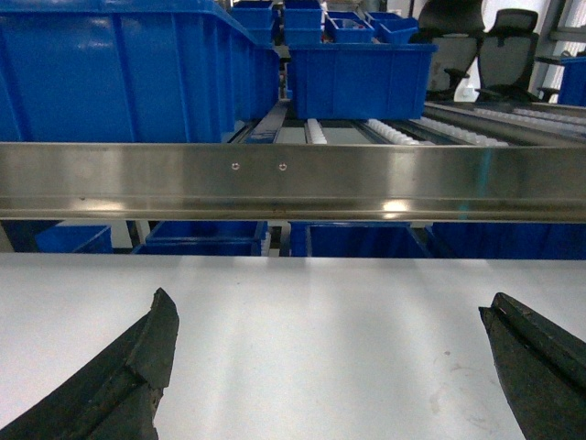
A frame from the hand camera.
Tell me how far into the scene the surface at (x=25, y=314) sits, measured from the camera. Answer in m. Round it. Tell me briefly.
The surface at (x=25, y=314) appears at a camera distance of 0.45 meters.
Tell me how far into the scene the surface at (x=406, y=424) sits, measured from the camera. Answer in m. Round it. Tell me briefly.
The surface at (x=406, y=424) appears at a camera distance of 0.33 meters.
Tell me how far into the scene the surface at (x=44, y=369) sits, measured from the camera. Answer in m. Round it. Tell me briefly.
The surface at (x=44, y=369) appears at a camera distance of 0.38 meters.
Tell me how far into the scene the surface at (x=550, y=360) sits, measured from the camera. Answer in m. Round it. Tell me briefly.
The surface at (x=550, y=360) appears at a camera distance of 0.08 meters.
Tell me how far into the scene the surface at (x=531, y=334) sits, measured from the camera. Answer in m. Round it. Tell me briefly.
The surface at (x=531, y=334) appears at a camera distance of 0.08 meters.
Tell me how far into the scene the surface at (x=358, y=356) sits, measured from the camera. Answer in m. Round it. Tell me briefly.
The surface at (x=358, y=356) appears at a camera distance of 0.40 meters.
